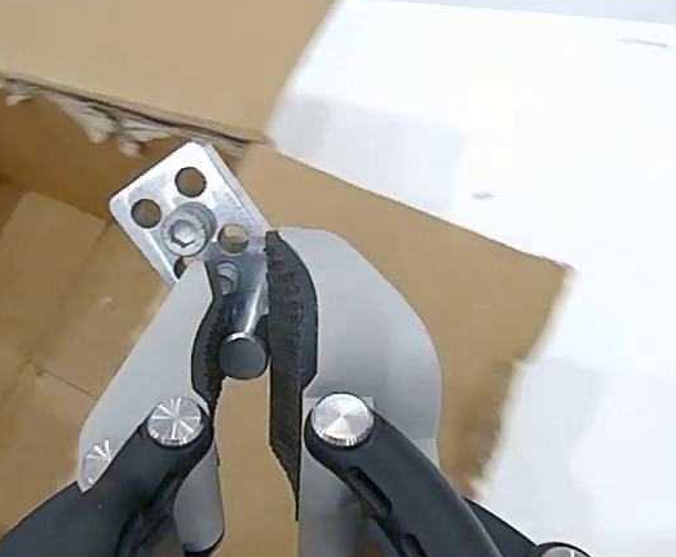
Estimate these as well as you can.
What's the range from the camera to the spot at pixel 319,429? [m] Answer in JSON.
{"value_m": 0.085}
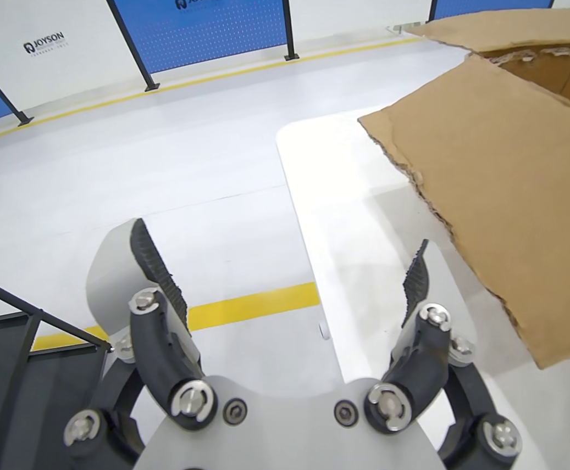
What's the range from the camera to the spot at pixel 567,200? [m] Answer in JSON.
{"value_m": 0.135}
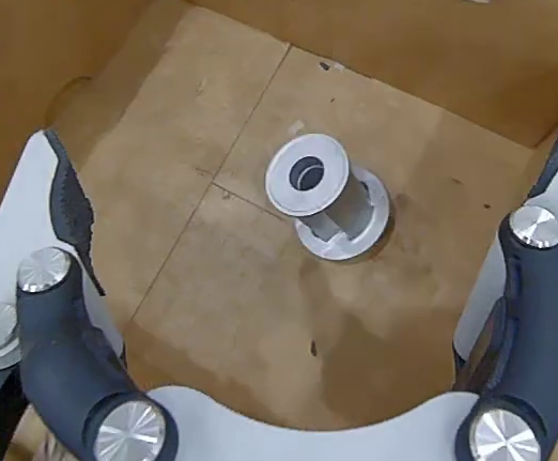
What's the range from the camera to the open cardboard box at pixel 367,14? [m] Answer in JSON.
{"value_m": 0.261}
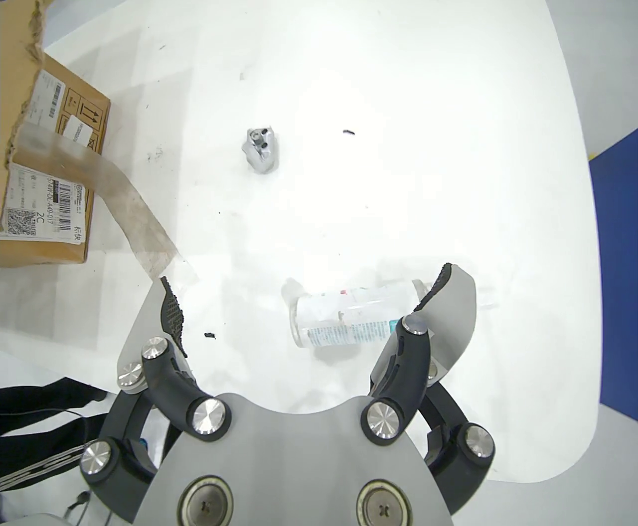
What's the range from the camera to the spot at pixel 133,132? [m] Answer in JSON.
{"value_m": 0.299}
